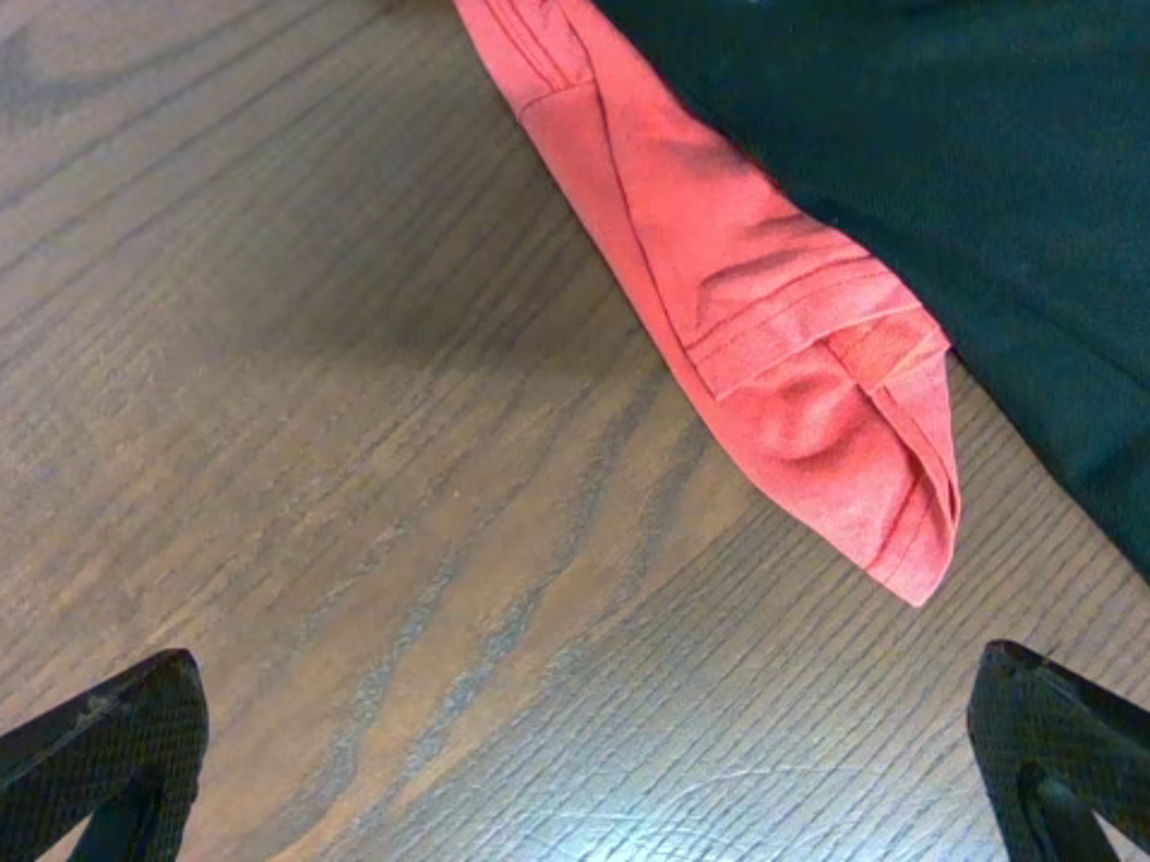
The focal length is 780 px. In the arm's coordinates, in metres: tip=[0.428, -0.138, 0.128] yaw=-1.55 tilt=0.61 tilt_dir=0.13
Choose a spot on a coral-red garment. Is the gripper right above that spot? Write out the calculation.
Coral-red garment: pixel (798, 337)
Where the gripper would land: (616, 626)
Offset right in the image: about 0.051 m
Offset up in the image: about 0.079 m
Image right, in the arm's axes = (cos(yaw), sin(yaw)) = (cos(-1.55), sin(-1.55)) = (0.021, -1.000)
Image up, in the arm's axes = (-sin(yaw), cos(yaw)) = (1.000, 0.021)
Move = offset right * image right + offset up * image up = 0.051 * (0.021, -1.000) + 0.079 * (1.000, 0.021) = (0.080, -0.049) m
Target = tip + move = (0.428, -0.138) + (0.080, -0.049) = (0.508, -0.187) m
Distance to move = sqrt(0.080^2 + (-0.049)^2) = 0.094 m
Lined up (within 0.02 m)? 0.094 >= 0.02, so no
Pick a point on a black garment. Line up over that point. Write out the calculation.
Black garment: pixel (1076, 152)
Where the gripper would land: (616, 626)
Offset right in the image: about 0.135 m
Offset up in the image: about 0.138 m
Image right, in the arm's axes = (cos(yaw), sin(yaw)) = (cos(-1.55), sin(-1.55)) = (0.021, -1.000)
Image up, in the arm's axes = (-sin(yaw), cos(yaw)) = (1.000, 0.021)
Move = offset right * image right + offset up * image up = 0.135 * (0.021, -1.000) + 0.138 * (1.000, 0.021) = (0.141, -0.132) m
Target = tip + move = (0.428, -0.138) + (0.141, -0.132) = (0.569, -0.270) m
Distance to move = sqrt(0.141^2 + (-0.132)^2) = 0.193 m
Already lined up (within 0.02 m)? 0.193 >= 0.02, so no
